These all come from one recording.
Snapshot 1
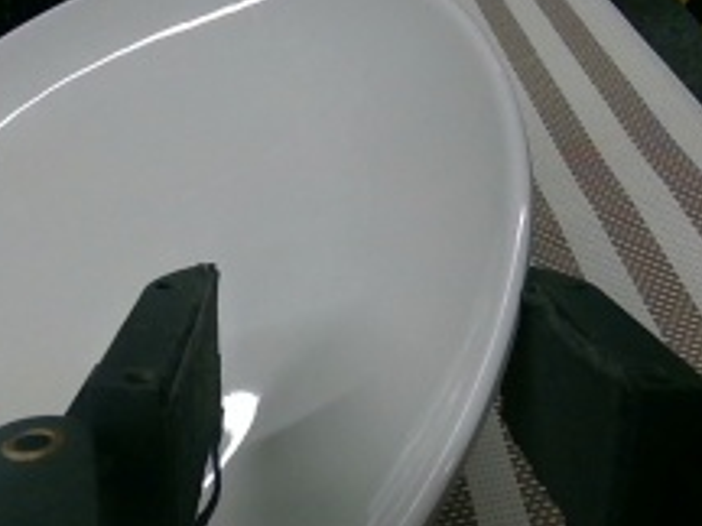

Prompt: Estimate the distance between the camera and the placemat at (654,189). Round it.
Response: Approximately 0.22 metres

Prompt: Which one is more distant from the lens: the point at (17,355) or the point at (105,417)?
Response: The point at (17,355)

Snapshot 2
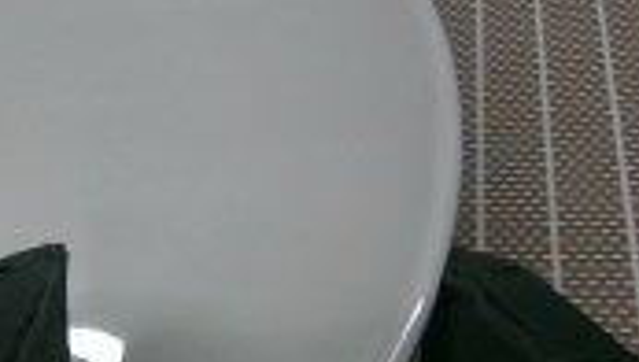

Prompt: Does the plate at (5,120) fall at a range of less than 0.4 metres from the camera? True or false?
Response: True

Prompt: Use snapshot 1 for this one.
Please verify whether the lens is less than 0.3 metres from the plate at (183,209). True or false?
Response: True

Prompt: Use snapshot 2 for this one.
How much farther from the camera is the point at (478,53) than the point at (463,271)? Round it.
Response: Approximately 0.11 metres

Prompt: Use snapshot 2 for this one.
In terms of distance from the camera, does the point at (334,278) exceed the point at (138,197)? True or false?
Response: False

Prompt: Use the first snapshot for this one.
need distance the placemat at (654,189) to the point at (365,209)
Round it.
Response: Approximately 0.12 metres

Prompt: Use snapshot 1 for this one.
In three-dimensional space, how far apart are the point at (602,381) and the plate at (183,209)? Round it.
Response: Approximately 0.13 metres

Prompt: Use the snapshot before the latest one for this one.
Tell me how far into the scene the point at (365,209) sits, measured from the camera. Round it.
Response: Approximately 0.14 metres

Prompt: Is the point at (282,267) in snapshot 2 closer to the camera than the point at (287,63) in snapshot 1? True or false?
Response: True

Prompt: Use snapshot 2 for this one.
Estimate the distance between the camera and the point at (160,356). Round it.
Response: Approximately 0.11 metres

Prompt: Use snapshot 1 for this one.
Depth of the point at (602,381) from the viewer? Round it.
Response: Approximately 0.07 metres

